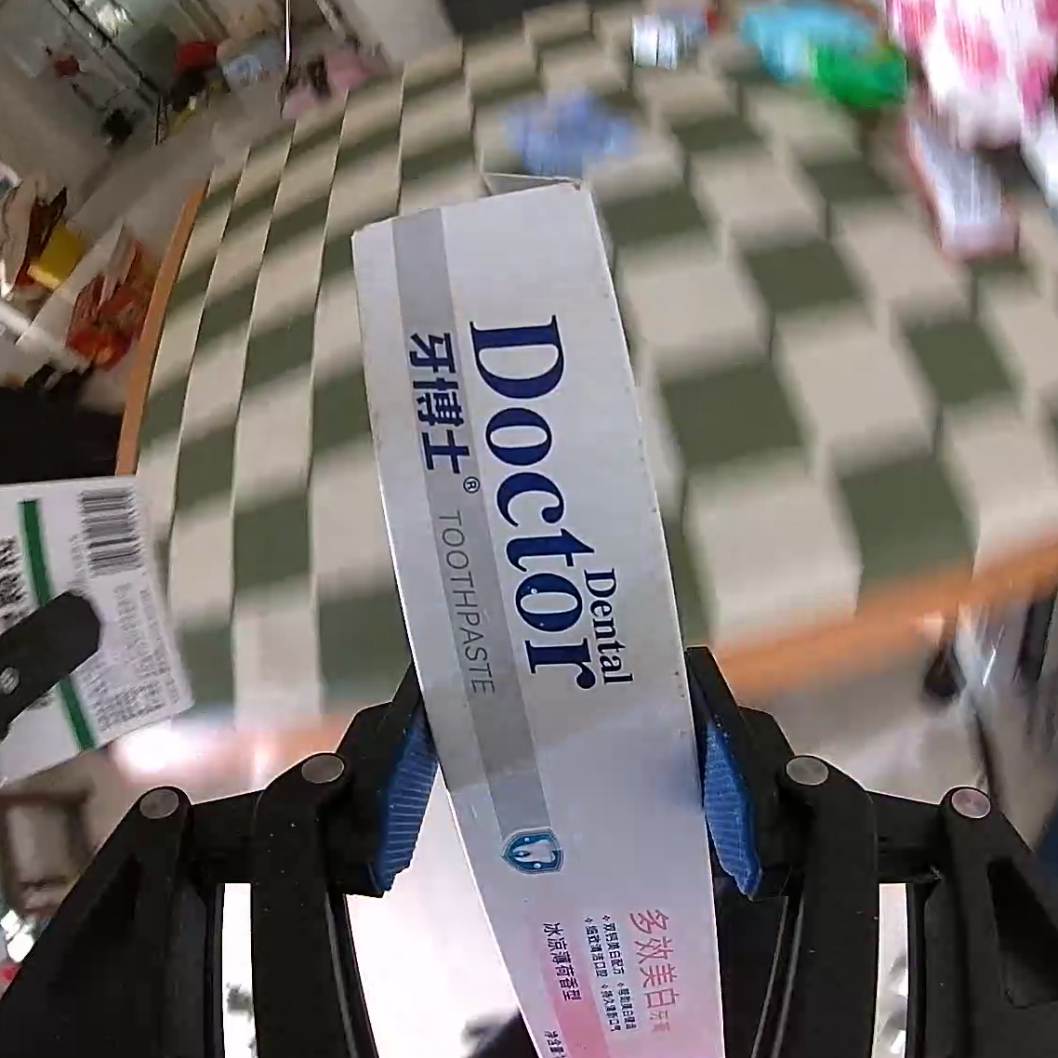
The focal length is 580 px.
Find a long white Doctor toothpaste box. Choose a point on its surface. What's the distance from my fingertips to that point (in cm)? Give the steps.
Where the fingertips would meet: at (566, 671), depth: about 12.9 cm
Long white Doctor toothpaste box: at (522, 516), depth: about 9.6 cm
Forward = object depth - fingertip depth = 9.6 - 12.9 = -3.3 cm
Right of the fingertips: about -0.8 cm
Down from the fingertips: about -3.6 cm
Total distance = sqrt(forward^2 + right^2 + down^2) = sqrt((-3.3)^2 + (-0.8)^2 + (-3.6)^2) = 4.9 cm
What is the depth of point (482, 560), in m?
0.10
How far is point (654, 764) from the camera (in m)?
0.10
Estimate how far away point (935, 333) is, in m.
0.28
